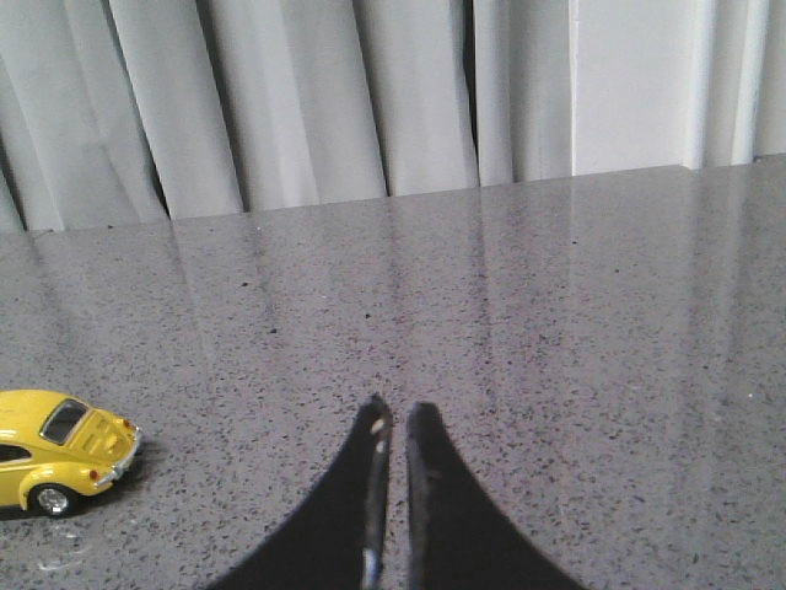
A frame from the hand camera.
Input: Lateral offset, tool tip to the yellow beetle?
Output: From here, 135 mm to the left.
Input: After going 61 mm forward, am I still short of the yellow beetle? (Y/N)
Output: Y.
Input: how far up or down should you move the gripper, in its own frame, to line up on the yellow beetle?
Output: A correction of 79 mm down.
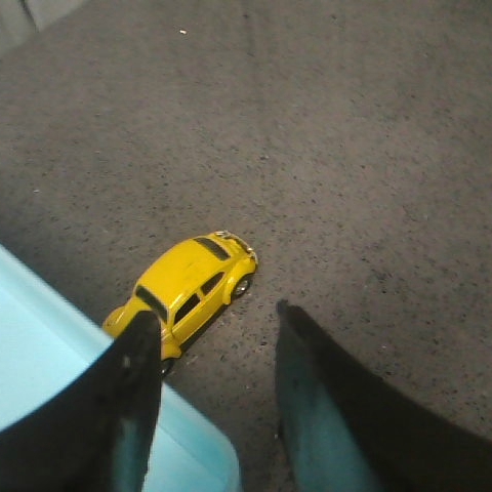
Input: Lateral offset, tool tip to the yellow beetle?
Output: From here, 3 mm to the left.
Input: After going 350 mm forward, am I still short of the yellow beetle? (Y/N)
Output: N.
